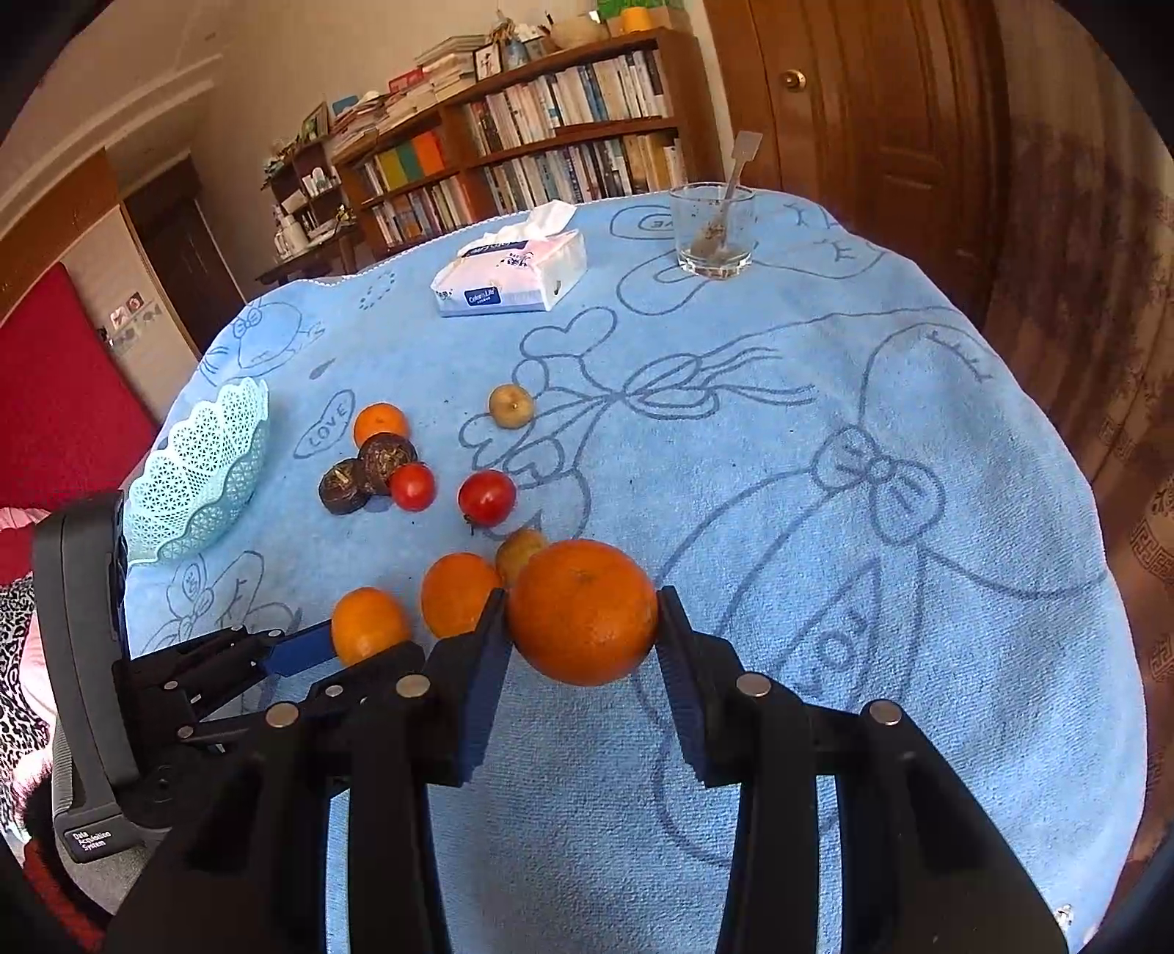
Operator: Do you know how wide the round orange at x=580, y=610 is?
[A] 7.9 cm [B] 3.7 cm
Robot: B
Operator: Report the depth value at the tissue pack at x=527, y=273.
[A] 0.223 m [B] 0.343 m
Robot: B
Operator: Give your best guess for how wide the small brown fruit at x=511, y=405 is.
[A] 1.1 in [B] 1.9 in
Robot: A
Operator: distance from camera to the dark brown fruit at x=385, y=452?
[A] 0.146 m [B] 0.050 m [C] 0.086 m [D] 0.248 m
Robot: D
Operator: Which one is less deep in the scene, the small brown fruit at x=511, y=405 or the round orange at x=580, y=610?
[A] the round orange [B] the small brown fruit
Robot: A
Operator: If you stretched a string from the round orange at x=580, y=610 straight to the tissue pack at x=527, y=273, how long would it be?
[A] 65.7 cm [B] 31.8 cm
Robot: B
